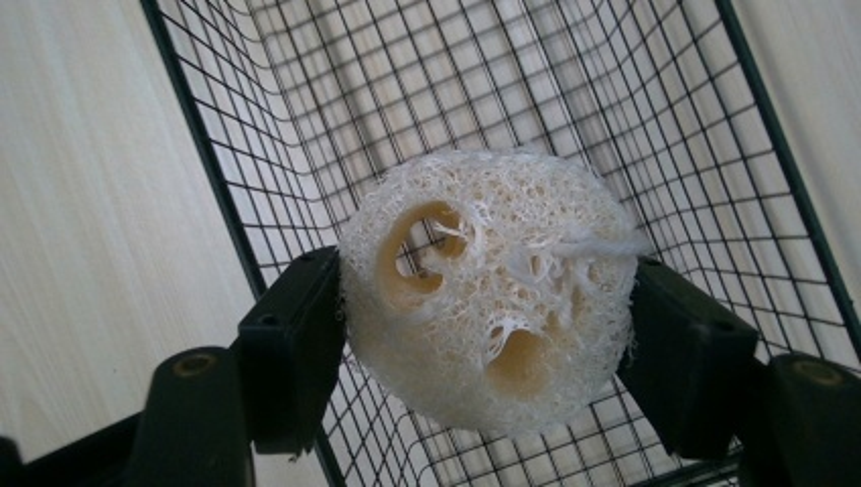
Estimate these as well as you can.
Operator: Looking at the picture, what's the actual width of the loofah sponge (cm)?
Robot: The loofah sponge: about 5.8 cm.
